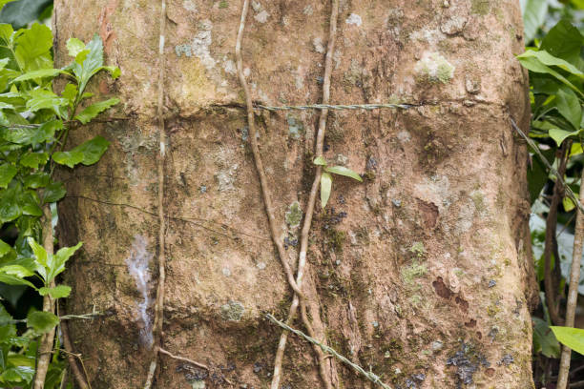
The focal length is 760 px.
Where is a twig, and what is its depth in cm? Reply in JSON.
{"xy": [552, 238], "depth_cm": 104.9}
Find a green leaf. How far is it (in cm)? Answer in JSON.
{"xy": [546, 70], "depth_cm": 90.3}
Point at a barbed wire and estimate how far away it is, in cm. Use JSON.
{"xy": [336, 107], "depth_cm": 87.8}
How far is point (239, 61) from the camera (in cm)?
88.5
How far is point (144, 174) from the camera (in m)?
0.885
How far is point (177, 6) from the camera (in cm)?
90.2
